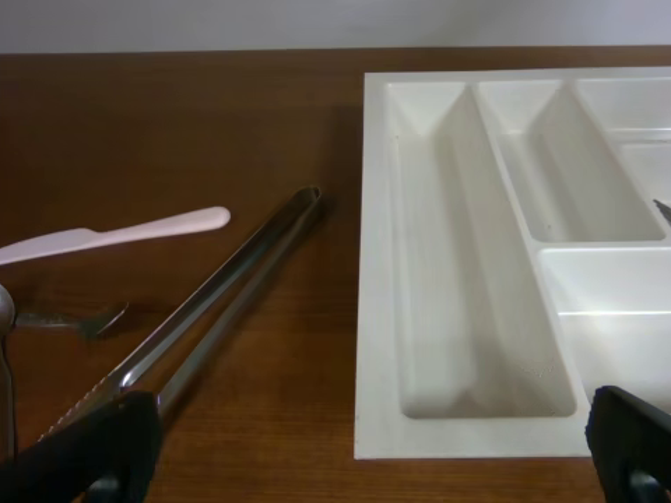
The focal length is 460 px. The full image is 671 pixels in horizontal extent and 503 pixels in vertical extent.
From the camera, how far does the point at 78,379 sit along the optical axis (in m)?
0.27

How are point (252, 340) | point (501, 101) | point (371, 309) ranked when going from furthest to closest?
point (501, 101), point (252, 340), point (371, 309)

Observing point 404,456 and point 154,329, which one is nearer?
point 404,456

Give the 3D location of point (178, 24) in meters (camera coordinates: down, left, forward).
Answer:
(-0.274, 0.188, 0.564)

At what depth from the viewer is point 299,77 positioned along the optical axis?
51.7 centimetres

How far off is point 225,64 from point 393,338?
0.46 metres

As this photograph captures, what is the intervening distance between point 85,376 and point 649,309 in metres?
0.33

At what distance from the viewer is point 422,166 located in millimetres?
381

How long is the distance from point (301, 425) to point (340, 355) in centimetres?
4.4

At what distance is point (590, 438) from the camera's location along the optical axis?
91 mm

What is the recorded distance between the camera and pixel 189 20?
56.0 centimetres

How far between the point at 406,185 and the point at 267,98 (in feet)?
0.68

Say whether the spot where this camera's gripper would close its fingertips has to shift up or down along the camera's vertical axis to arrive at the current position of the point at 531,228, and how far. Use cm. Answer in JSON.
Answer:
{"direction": "up", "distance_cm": 5.1}

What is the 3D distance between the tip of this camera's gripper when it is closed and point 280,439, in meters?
0.15

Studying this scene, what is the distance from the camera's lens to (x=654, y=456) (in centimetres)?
6.9

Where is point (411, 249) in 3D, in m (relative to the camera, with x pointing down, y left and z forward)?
(-0.001, -0.054, 0.316)

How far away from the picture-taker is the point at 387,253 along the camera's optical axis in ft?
0.81

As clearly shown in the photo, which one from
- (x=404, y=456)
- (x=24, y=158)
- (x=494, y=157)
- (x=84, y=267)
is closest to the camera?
(x=404, y=456)

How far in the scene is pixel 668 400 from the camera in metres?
0.22

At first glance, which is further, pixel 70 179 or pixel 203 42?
pixel 203 42

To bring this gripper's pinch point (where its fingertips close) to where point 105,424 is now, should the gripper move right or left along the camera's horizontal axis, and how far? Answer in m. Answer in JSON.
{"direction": "left", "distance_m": 0.048}

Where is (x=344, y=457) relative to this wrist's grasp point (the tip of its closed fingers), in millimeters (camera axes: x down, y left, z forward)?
(66, 3, 125)

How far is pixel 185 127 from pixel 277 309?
254 mm

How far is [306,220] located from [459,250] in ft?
0.37

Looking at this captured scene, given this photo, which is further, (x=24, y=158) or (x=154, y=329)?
(x=24, y=158)

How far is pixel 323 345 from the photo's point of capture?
265 millimetres

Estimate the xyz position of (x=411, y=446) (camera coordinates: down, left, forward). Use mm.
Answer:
(77, -30, 176)
